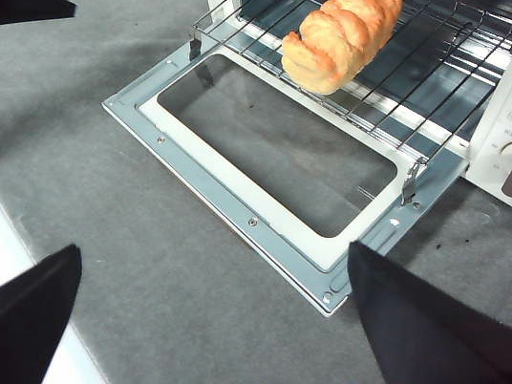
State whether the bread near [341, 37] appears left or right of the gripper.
The bread near [341, 37]? right.
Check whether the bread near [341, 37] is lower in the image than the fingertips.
No.
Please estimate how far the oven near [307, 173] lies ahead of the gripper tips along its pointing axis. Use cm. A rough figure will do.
Looks like 26 cm.
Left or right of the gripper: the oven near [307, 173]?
From what I can see, right.
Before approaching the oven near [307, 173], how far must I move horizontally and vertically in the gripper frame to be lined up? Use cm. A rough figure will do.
The gripper should go 9 cm to the right and 9 cm down.
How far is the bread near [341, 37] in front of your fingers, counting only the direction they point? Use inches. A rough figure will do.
About 9 in along the axis.
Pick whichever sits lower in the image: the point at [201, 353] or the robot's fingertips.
The point at [201, 353] is lower in the image.
